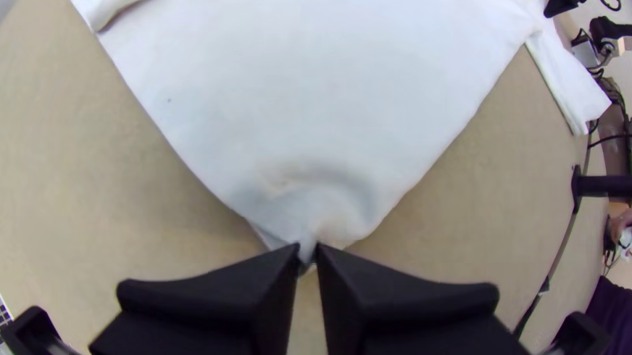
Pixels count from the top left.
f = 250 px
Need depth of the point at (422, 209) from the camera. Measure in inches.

5.6 inches

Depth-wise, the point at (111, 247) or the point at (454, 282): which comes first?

the point at (111, 247)

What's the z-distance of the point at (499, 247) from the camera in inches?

6.2 inches

